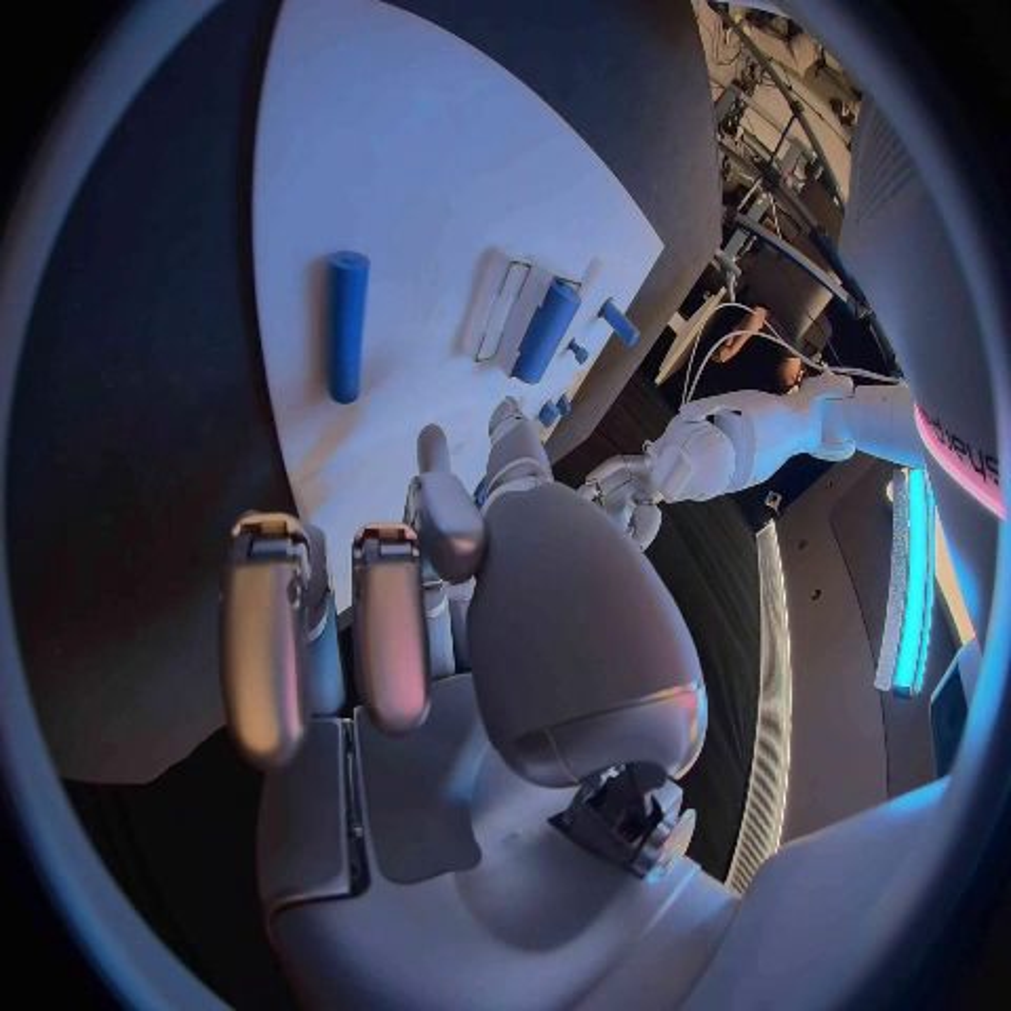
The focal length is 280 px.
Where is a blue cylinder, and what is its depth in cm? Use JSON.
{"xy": [348, 272], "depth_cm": 7.2}
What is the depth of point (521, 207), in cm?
11.2
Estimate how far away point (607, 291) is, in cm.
23.4
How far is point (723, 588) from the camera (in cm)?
156.4
